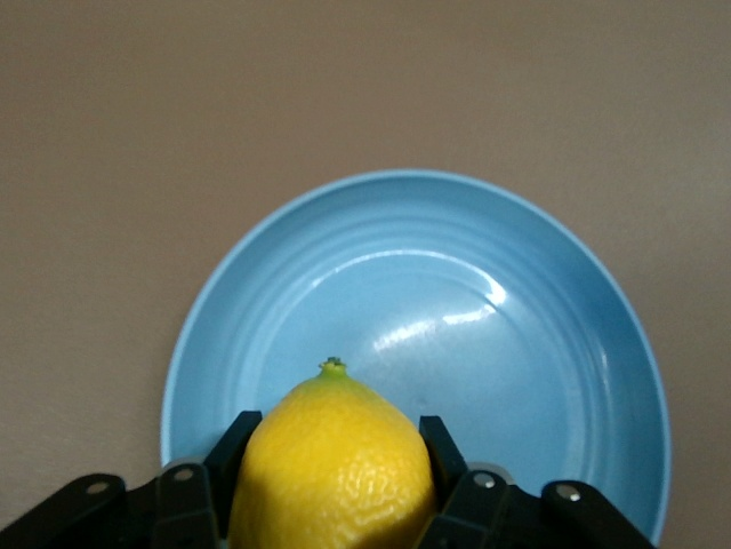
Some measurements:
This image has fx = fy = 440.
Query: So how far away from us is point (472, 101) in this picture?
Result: Roughly 0.239 metres
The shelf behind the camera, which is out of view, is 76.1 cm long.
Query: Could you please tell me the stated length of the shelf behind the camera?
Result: The shelf behind the camera is 76.1 cm long.
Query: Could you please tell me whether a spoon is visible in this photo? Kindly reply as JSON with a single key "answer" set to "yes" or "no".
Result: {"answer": "no"}
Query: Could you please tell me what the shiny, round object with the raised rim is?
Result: It is a plate.
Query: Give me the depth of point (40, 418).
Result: Roughly 0.165 metres
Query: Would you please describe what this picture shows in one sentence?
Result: A yellow lemon sits between the black fingers of a gripper, in front of a light blue plate on a plain brownish surface.
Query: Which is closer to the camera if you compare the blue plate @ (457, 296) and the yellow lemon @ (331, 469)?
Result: The yellow lemon
